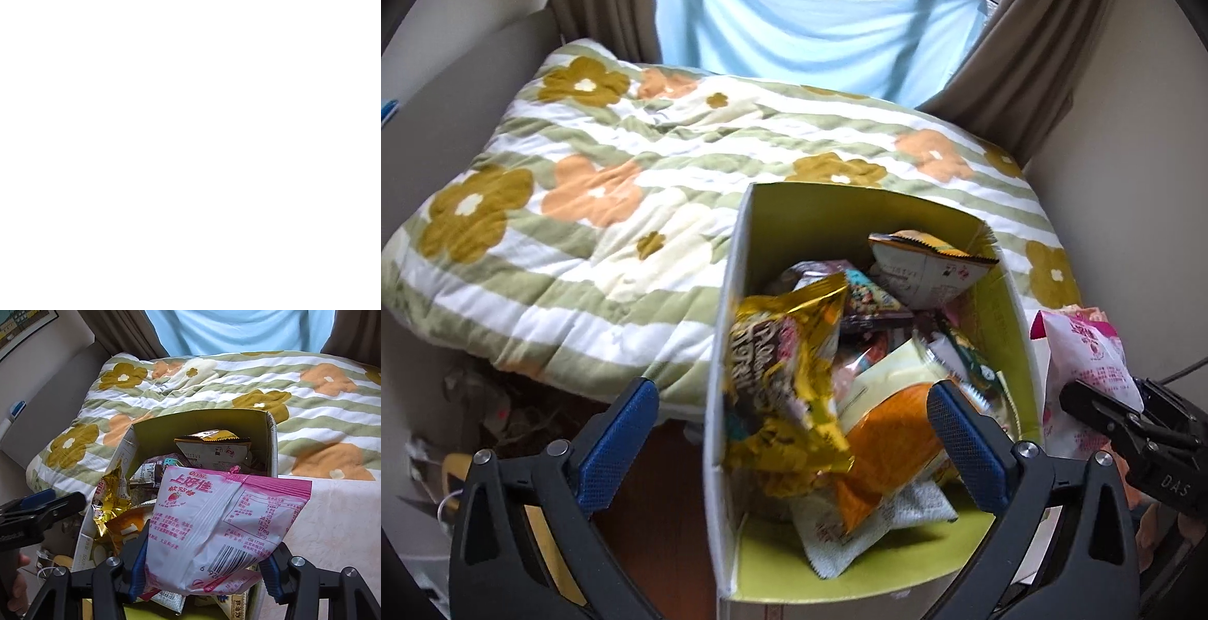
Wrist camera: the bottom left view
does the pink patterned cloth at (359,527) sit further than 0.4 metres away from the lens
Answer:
No
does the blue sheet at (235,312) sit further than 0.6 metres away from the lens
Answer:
Yes
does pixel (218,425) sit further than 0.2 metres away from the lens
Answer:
Yes
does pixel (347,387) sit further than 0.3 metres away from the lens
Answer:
Yes
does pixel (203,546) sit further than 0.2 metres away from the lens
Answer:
No
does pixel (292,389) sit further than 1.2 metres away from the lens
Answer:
No
